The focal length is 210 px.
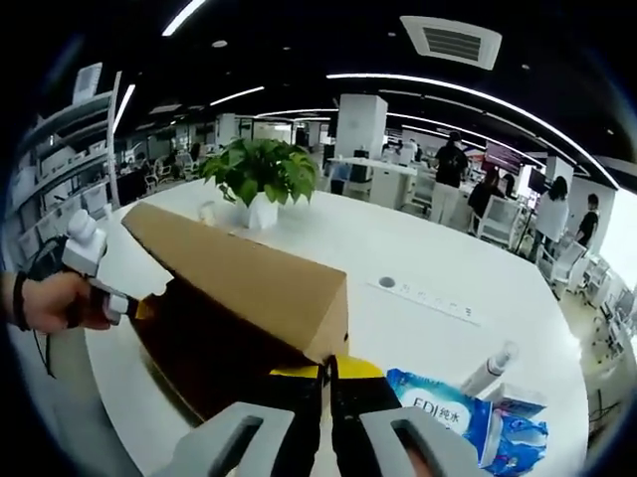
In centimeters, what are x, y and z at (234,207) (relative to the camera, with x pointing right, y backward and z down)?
(-40.6, -84.4, -21.4)

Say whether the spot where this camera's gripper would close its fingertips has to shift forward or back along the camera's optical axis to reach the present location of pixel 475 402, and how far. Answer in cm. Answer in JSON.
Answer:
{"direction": "forward", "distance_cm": 5.7}

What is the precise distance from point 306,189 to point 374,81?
4963 millimetres

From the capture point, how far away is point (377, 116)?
4.470m

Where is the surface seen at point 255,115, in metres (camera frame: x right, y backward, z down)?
(-2.248, -5.249, -4.398)

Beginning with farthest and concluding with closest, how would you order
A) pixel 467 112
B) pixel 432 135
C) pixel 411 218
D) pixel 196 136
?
pixel 432 135, pixel 196 136, pixel 467 112, pixel 411 218

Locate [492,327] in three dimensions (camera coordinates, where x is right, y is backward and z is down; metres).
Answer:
(0.376, -0.352, 0.163)

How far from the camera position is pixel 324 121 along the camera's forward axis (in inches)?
206.37

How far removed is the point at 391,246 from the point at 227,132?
6.744 metres

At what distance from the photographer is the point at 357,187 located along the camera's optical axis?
4375mm

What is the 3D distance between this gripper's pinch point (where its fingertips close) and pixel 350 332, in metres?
0.233

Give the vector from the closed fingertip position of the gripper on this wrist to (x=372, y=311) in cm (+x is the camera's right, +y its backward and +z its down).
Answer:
(7.7, -26.7, 5.3)

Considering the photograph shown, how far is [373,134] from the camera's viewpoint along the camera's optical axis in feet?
15.178

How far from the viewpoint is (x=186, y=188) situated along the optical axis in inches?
46.49

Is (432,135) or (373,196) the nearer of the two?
(373,196)

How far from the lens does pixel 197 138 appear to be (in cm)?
469.9

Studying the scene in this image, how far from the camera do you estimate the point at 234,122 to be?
5.121 meters

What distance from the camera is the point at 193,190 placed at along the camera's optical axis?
1121mm

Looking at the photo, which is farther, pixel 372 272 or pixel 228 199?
pixel 228 199

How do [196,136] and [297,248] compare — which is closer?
[297,248]

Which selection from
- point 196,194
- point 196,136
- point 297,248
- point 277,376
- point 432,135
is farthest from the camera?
point 432,135

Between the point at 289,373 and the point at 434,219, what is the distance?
9.817 ft

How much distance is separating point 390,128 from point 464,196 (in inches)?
178.73

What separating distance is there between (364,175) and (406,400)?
15.926ft

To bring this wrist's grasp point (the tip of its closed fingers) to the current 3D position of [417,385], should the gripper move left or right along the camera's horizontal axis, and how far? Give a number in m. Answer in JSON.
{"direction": "right", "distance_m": 0.110}

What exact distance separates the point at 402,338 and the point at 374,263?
0.797 ft

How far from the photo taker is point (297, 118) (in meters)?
5.350
